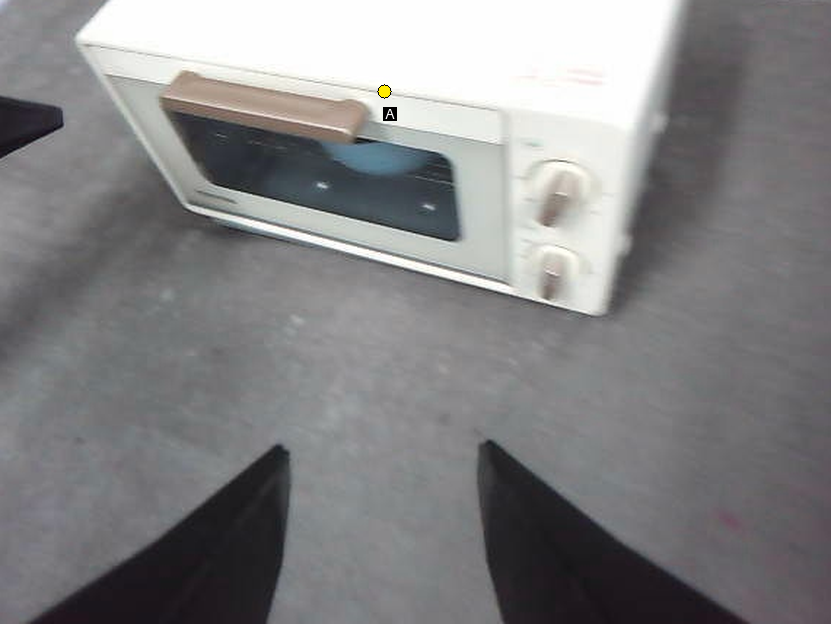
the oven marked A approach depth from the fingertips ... 276 millimetres.
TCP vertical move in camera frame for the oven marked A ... Up.
